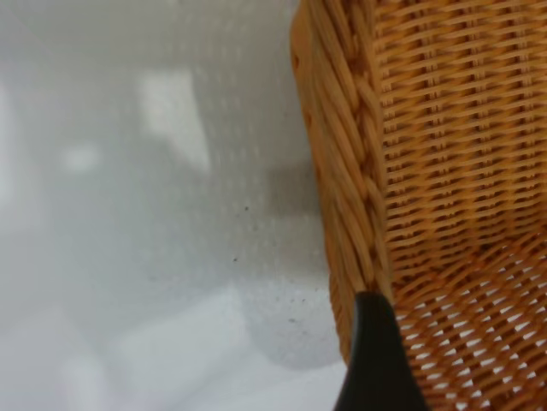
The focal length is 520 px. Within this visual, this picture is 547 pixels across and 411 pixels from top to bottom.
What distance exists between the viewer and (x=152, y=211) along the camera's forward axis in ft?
0.677

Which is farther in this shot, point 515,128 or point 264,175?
point 515,128

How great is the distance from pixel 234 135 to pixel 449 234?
11.0 centimetres

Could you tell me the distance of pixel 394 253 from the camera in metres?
0.237

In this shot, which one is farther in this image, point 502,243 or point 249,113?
point 502,243

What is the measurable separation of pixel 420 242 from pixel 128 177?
0.133 metres

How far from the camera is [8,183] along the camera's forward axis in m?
0.185

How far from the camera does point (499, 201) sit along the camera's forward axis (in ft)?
0.823

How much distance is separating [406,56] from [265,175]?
2.97 inches

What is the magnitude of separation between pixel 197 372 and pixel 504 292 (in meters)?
0.141

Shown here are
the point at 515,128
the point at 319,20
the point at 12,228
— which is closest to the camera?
the point at 319,20

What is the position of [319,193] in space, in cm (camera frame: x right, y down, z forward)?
(1.7, -0.8, 22.7)

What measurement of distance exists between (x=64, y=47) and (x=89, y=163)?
0.133 feet

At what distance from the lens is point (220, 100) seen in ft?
0.674

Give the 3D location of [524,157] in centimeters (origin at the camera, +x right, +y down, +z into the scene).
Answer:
(11.6, -2.5, 25.0)

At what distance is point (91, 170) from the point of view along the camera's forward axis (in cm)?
19.4

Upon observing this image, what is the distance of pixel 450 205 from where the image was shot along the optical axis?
0.789 ft

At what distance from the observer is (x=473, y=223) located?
0.250m

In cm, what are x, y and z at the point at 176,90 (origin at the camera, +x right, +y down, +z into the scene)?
(-3.9, -4.6, 19.8)

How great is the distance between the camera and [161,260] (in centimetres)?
21.3

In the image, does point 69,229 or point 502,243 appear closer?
point 69,229

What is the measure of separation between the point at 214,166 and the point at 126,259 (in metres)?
0.051

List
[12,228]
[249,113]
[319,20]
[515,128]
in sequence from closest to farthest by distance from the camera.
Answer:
1. [319,20]
2. [12,228]
3. [249,113]
4. [515,128]
